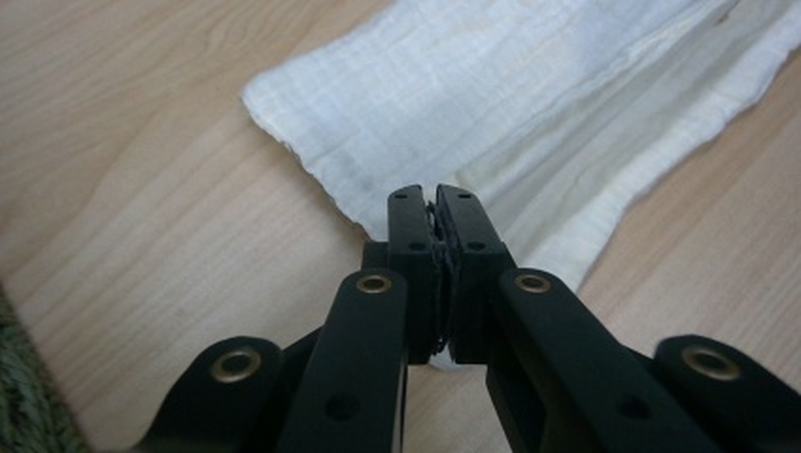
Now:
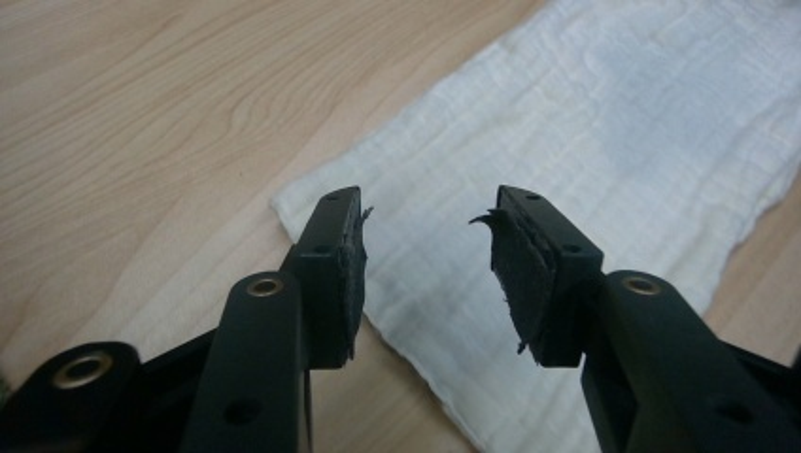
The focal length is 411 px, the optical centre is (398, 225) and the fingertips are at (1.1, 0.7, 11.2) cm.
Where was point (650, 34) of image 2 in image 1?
out of view
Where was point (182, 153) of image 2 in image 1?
[160, 71]
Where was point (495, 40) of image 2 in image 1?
out of view
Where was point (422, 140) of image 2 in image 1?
[390, 39]
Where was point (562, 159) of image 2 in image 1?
[530, 61]
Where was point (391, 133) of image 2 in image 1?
[360, 32]
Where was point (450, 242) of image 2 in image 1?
[411, 130]
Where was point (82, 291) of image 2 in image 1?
[63, 196]
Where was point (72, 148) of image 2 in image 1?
[53, 66]
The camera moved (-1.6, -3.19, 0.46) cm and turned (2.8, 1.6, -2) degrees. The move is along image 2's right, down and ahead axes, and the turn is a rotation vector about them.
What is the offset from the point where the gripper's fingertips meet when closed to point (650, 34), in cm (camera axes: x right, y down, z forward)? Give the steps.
In image 1: out of view, so can't triangulate
Depth by eye ≈ 22.0 cm
Right of the camera ≈ 13.7 cm
Down from the camera ≈ -10.4 cm
From the fingertips = (right, down, depth) − fingertips = (13.7, -10.4, 22.0) − (1.1, 0.7, 11.2) = (12.6, -11.1, 10.8) cm
Would the fingertips close on that exact spot? no
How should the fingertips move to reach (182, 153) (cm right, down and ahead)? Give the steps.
In image 1: (160, 71)
Lens distortion: small
With the camera's turn undone = (160, 71) rotated by (-2.8, -1.6, 2) degrees = (154, 83)
Shift in y = 83 − 153 = -70 px
Pixels from centre = 83 − 225 = -142 px
Depth = (focal length × move down − pixels from centre × move ahead) / shift = (411 × (-3.19) − (-142) × 0.46) / (-70) = (-1311.09 − (-65.32)) / (-70) = -1245.77 / (-70) = 17.8 cm
Right of the camera = (x − centre x) × depth / focal length = (182 − 398) × 17.8 / 411 = -9.4 cm
Down from the camera = (y − centre y) × depth / focal length = (153 − 225) × 17.8 / 411 = -3.1 cm
From the fingertips = (right, down, depth) − fingertips = (-9.4, -3.1, 17.8) − (1.1, 0.7, 11.2) = (-10.5, -3.8, 6.6) cm
Would the fingertips close on that exact spot? no
